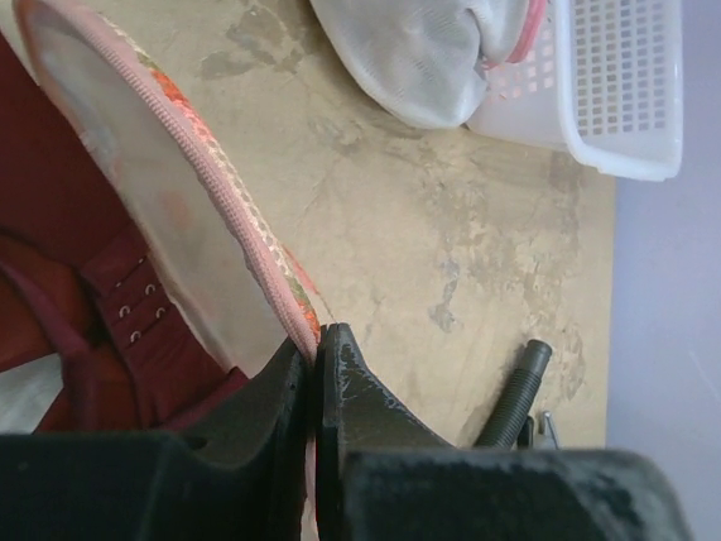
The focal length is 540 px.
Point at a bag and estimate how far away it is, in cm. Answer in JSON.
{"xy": [431, 0], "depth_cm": 26.2}
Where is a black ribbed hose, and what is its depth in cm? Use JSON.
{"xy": [505, 421], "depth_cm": 45.2}
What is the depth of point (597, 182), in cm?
63.9
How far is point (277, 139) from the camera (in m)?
0.309
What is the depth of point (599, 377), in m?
0.641
